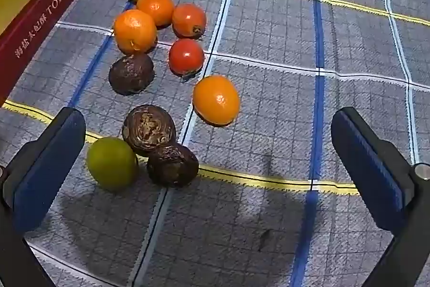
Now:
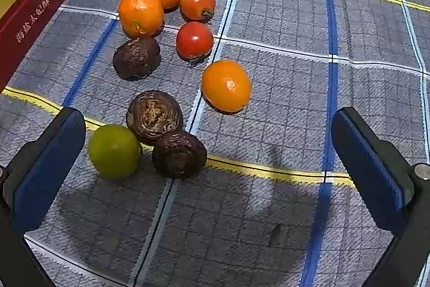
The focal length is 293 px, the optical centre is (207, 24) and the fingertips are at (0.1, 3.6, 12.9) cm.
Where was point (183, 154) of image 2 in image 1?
[176, 165]
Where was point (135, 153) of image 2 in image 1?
[130, 164]
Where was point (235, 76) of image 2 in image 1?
[224, 90]
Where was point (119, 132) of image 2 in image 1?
[116, 144]
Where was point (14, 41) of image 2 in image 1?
[13, 56]
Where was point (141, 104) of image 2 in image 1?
[136, 118]
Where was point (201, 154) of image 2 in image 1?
[193, 164]
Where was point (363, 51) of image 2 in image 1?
[349, 64]
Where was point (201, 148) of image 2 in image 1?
[193, 159]
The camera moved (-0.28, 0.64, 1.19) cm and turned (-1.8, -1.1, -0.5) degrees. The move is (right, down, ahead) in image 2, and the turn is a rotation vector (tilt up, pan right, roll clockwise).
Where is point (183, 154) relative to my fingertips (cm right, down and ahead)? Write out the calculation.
In image 1: (176, 165)
Lens distortion: too large to triangulate
Estimated depth ~ 17.0 cm
Right of the camera ~ -1.5 cm
Down from the camera ~ 8.2 cm
From the fingertips = (right, down, depth) - fingertips = (-1.5, 8.2, 17.0) - (0.1, 3.6, 12.9) = (-1.6, 4.6, 4.1) cm
Between the fingers? no
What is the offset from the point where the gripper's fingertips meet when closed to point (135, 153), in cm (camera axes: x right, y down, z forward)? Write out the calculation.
In image 1: (130, 164)
Lens distortion: too large to triangulate
Estimated depth ~ 16.9 cm
Right of the camera ~ -4.6 cm
Down from the camera ~ 8.2 cm
From the fingertips = (right, down, depth) - fingertips = (-4.6, 8.2, 16.9) - (0.1, 3.6, 12.9) = (-4.7, 4.6, 4.0) cm
Between the fingers? no
